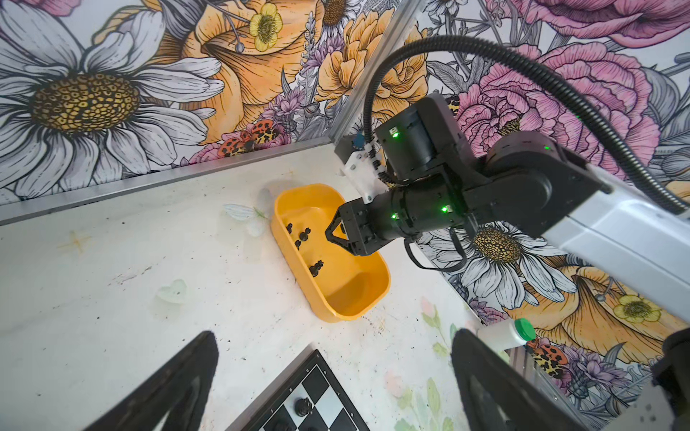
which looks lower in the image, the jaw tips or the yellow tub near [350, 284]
the jaw tips
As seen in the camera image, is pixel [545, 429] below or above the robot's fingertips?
below
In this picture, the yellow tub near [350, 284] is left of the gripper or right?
right
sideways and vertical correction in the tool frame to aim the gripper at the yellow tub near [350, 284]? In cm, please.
3.3 cm to the right and 25.8 cm down
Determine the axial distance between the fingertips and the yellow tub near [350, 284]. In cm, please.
30.6 cm
